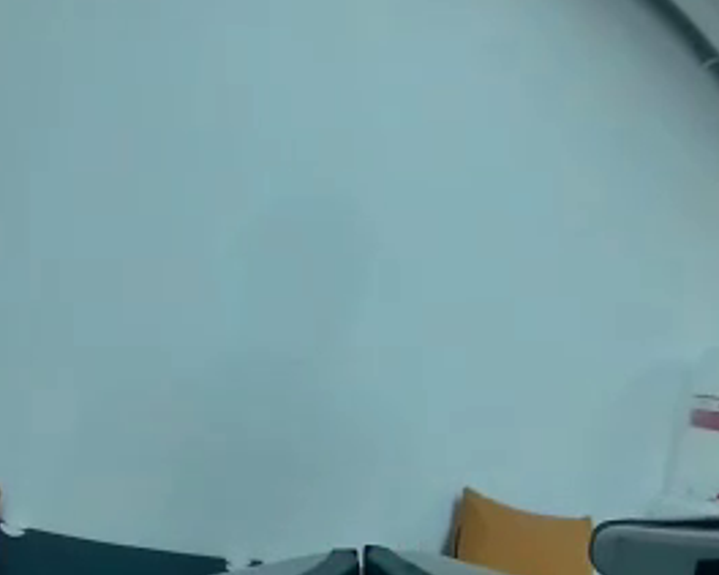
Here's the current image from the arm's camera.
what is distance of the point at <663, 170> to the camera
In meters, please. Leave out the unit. 1.117
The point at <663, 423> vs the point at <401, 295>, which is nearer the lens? point at <401, 295>
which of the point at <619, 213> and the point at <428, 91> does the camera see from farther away point at <619, 213>
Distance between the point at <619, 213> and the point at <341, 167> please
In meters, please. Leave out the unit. 0.761
